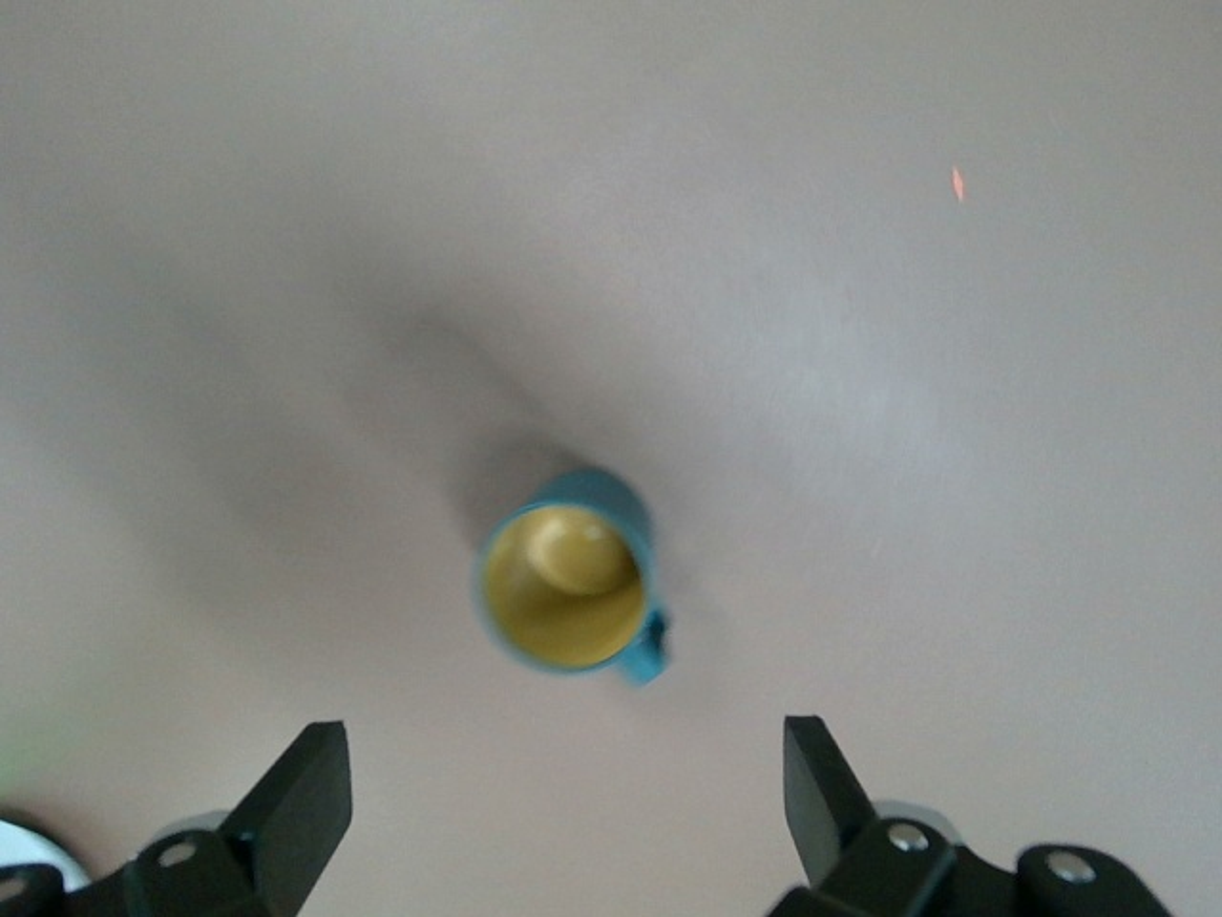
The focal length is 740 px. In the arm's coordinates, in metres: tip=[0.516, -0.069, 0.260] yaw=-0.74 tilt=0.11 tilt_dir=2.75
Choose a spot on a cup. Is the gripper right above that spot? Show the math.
Cup: at (566, 572)
Spot straight below the gripper: (637, 509)
Gap right in the image ~ -0.040 m
Gap up in the image ~ -0.039 m
Image right, in the arm's axes = (cos(yaw), sin(yaw)) = (cos(-0.74), sin(-0.74)) = (0.738, -0.674)
Image up, in the arm's axes = (-sin(yaw), cos(yaw)) = (0.674, 0.738)
Move = gap right * image right + gap up * image up = -0.040 * (0.738, -0.674) + (-0.039) * (0.674, 0.738) = (-0.056, -0.002) m
Goal = tip + move = (0.516, -0.069) + (-0.056, -0.002) = (0.460, -0.071) m
Distance to move = sqrt((-0.056)**2 + (-0.002)**2) = 0.056 m
Lined up (within 0.02 m)? 0.056 >= 0.02, so no
